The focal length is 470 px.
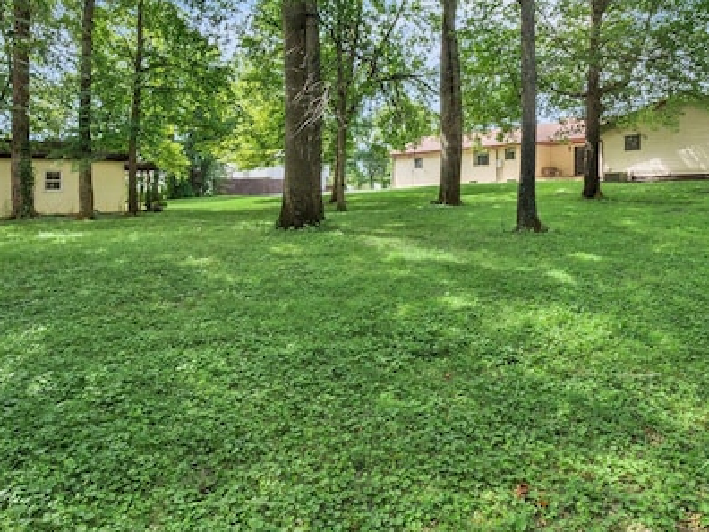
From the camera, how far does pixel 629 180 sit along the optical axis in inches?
871

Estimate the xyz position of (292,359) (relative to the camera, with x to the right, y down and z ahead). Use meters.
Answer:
(-0.42, 0.63, 3.53)

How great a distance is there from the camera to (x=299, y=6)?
8402mm

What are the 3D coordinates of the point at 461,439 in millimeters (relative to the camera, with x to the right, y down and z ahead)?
(560, 867, 2529)

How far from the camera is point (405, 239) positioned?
313 inches

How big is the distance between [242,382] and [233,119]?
19.9 metres

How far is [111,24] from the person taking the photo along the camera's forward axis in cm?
1631

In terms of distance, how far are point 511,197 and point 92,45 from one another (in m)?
14.1

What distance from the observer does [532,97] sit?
24.5 ft

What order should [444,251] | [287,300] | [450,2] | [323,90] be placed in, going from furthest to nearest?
[450,2] → [323,90] → [444,251] → [287,300]

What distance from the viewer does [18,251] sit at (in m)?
7.66

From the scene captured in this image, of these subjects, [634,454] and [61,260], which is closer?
[634,454]

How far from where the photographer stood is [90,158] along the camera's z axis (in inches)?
569

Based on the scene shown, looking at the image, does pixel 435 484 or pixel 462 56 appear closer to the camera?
pixel 435 484

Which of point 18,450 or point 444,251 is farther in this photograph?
point 444,251

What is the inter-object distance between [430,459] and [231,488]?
2.99 ft

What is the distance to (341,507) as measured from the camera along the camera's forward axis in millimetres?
2149

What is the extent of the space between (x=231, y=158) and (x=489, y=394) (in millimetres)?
29487

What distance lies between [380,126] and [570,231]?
270 inches

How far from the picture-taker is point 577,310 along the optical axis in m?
4.12

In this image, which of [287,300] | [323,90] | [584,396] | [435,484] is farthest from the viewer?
[323,90]

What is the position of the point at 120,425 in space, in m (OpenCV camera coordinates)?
(-1.24, 0.82, 2.80)

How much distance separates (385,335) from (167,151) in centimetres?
2580
